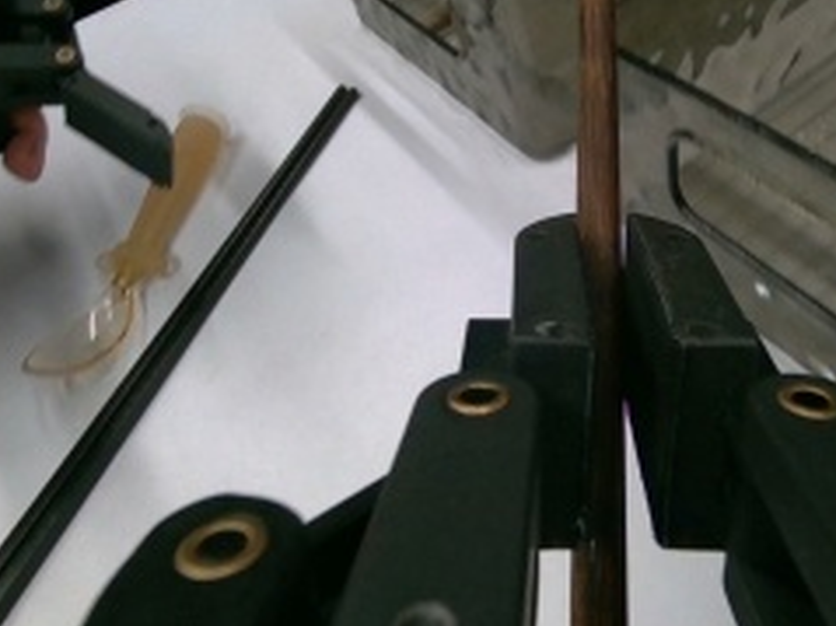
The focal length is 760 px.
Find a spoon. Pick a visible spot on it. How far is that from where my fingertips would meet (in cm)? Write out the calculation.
Where the fingertips would meet: pixel (583, 279), depth ≈ 11.2 cm
Spoon: pixel (85, 347), depth ≈ 25.9 cm
Ahead = object depth - fingertip depth = 25.9 - 11.2 = 14.7 cm
Right of the fingertips ≈ -15.9 cm
Down from the fingertips ≈ 3.4 cm
Total distance = sqrt(ahead^2 + right^2 + down^2) = sqrt(14.7^2 + (-15.9)^2 + 3.4^2) = 21.9 cm
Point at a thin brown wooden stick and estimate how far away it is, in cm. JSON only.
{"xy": [599, 561], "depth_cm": 7.7}
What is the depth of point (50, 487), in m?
0.223
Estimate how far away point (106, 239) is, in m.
0.296
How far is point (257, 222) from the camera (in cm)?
28.5
